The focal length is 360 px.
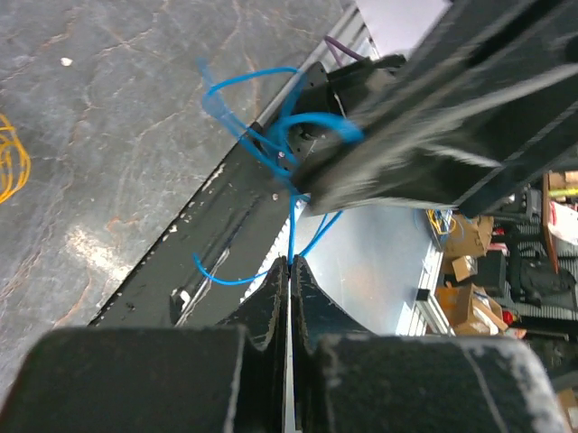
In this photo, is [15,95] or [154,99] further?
[154,99]

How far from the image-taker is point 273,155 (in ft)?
1.421

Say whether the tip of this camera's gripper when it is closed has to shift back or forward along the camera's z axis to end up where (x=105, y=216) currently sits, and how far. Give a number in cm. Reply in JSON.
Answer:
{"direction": "forward", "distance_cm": 13.9}

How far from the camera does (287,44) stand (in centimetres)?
48.4

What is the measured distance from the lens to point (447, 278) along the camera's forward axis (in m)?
2.940

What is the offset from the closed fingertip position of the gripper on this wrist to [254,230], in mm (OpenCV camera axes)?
(-44, -4, 258)

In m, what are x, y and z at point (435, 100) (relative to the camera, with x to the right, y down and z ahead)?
(0.036, -0.030, 0.090)

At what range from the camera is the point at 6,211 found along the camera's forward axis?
240 millimetres

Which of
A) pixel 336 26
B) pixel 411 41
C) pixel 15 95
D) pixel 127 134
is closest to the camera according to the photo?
pixel 15 95

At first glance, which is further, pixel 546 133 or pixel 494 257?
pixel 494 257

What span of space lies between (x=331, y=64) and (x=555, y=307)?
3.915 m

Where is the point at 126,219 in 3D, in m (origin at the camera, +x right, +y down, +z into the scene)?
(-0.143, 0.002, 0.301)

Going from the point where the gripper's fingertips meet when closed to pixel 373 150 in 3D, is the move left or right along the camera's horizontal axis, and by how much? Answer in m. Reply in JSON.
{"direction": "right", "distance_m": 0.022}

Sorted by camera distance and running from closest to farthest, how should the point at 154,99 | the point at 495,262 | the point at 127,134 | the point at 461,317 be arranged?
1. the point at 127,134
2. the point at 154,99
3. the point at 461,317
4. the point at 495,262

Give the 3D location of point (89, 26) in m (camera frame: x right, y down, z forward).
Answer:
(-0.169, -0.158, 0.290)

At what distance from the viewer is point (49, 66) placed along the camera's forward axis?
0.265 m

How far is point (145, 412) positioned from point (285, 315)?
2.40 inches

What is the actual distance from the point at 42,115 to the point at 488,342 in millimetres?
318

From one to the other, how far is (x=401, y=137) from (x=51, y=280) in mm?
272

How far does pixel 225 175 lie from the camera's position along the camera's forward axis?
384mm

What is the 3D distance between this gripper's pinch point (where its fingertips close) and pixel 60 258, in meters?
0.206

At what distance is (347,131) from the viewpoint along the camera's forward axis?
0.292 ft

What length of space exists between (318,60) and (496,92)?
48.8cm

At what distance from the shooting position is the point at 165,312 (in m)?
0.319

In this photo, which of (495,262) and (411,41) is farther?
(495,262)

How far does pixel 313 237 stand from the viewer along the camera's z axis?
18.46 inches

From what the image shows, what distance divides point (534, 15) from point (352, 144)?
2.51 inches
